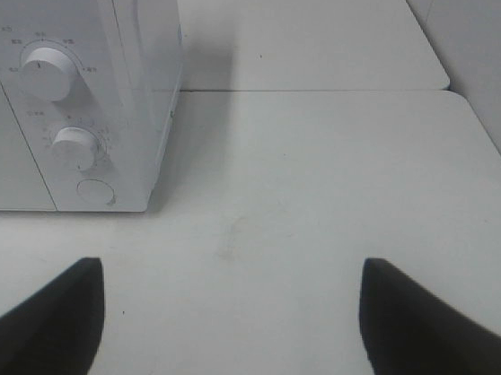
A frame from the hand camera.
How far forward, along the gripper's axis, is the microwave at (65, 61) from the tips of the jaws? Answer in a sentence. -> Measured along the approach axis, the fingertips are short of the microwave at (65, 61) by 9.3 inches.
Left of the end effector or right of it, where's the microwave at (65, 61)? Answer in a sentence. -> The lateral correction needed for the microwave at (65, 61) is to the left.
